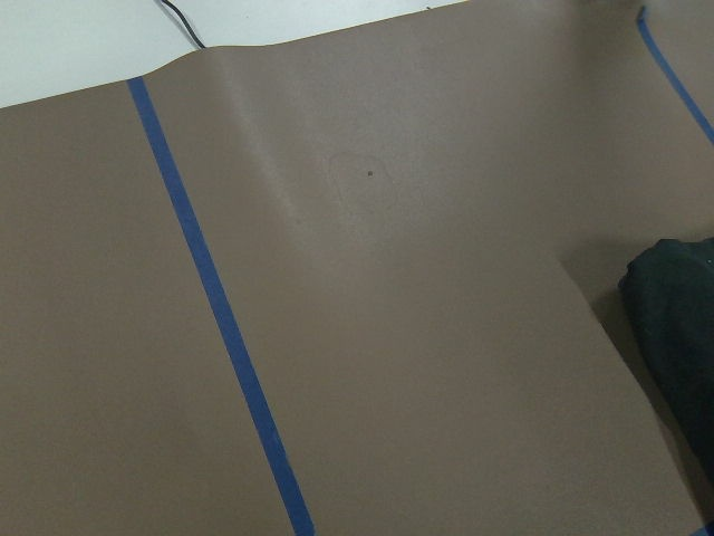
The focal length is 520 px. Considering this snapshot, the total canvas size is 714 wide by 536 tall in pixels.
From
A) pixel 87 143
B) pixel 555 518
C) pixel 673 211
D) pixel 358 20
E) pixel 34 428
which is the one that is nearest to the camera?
pixel 34 428

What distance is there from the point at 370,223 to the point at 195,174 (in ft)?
0.38

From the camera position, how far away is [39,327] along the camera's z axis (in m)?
0.28

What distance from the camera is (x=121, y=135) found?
0.33 m

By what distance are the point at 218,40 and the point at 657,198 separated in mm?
402

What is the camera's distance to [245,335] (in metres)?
0.30

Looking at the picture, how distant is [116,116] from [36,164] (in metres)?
0.06

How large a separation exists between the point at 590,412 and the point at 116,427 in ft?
0.90

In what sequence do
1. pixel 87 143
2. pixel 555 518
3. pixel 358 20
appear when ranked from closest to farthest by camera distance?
1. pixel 555 518
2. pixel 87 143
3. pixel 358 20

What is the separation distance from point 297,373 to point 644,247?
25.8 cm

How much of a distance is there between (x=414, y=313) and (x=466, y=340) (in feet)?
0.12

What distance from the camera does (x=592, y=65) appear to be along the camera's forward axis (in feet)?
1.35

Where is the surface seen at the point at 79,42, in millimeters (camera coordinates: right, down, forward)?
(-249, -204, 462)

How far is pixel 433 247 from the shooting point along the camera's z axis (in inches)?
13.26

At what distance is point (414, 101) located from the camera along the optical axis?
0.37 m

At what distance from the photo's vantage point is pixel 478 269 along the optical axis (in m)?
0.34

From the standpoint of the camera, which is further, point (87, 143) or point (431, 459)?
point (87, 143)

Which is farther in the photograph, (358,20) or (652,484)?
(358,20)

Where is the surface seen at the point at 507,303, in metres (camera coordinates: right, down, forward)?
(0.096, 0.021, 0.332)

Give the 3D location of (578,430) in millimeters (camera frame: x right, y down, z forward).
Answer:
(133, 96, 313)

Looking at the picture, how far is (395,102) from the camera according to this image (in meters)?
0.37

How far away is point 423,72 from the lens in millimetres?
382

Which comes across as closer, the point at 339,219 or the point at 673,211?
the point at 339,219
